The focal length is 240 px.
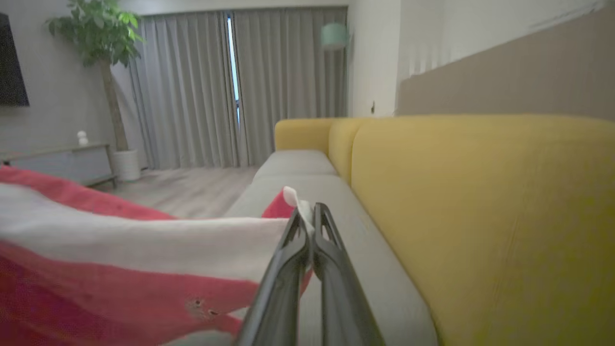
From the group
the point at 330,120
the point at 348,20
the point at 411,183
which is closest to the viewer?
the point at 411,183

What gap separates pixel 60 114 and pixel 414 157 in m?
3.151

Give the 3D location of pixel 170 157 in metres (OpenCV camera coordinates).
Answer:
(-1.979, -0.496, 3.388)

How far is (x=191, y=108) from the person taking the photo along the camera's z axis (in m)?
3.225

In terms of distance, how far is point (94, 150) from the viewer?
7.187 feet

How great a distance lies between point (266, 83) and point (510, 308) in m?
3.367

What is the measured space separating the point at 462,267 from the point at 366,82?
2100mm

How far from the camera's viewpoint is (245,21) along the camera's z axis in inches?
116.66

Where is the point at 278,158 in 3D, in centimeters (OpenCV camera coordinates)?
(-24.7, -28.1, 198.8)

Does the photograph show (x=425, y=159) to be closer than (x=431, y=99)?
Yes

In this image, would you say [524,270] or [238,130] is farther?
[238,130]

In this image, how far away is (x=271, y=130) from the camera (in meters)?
3.326

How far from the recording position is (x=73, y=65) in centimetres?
228.3

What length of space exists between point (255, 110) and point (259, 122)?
17.1 centimetres

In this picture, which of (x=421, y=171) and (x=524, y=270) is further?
(x=421, y=171)

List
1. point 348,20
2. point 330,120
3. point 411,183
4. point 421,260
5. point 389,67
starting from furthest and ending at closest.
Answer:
point 348,20, point 330,120, point 389,67, point 411,183, point 421,260

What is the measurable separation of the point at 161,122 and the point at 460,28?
3.501 m

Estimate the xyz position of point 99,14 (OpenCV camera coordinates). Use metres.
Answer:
(-2.035, -1.739, 2.183)

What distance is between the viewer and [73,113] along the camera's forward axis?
229.8 cm

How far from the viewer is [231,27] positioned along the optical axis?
9.748ft

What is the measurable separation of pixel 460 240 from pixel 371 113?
1.807m

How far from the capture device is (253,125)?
331.1 cm

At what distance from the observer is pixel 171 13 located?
2886mm
